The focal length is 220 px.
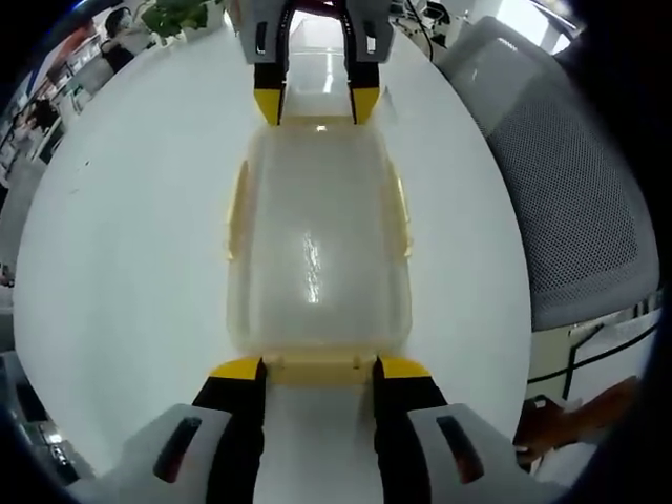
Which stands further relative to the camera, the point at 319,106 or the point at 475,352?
the point at 319,106

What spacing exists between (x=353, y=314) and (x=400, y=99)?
0.757 feet

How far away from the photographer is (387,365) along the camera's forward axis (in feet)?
0.30

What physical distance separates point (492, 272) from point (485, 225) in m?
0.04

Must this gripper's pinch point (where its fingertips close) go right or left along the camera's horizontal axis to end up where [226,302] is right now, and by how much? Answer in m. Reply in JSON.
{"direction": "left", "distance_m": 0.066}

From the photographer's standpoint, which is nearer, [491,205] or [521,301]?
[521,301]

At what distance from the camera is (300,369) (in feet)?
0.35

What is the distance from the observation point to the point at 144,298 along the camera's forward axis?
0.13 meters

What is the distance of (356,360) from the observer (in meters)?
0.11

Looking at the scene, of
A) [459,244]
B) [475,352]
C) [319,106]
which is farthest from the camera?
[319,106]

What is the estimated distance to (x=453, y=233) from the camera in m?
0.15

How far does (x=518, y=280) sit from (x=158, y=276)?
292 mm

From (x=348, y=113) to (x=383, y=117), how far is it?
35mm

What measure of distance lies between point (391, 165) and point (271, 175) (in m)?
0.09

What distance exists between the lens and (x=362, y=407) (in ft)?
0.37

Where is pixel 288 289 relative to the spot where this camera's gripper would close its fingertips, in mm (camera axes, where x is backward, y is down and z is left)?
(-2, -30, 23)

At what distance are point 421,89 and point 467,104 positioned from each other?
0.12 meters

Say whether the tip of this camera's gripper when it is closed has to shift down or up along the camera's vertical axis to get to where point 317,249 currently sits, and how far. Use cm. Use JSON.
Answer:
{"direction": "up", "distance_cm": 5.4}

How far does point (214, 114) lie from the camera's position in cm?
18.5

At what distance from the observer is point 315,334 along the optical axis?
11.7 centimetres

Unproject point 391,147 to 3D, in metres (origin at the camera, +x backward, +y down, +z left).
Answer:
(-0.171, -0.092, -0.050)

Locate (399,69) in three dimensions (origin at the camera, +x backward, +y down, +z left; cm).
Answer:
(-22.7, -26.6, -9.6)

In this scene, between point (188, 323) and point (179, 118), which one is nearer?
point (188, 323)

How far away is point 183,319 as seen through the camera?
12.5 centimetres

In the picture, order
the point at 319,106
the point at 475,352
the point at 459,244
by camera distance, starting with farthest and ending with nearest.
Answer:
the point at 319,106, the point at 459,244, the point at 475,352

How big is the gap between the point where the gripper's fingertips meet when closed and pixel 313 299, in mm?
26

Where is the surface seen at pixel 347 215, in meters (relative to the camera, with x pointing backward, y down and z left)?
(-0.148, -0.026, -0.010)
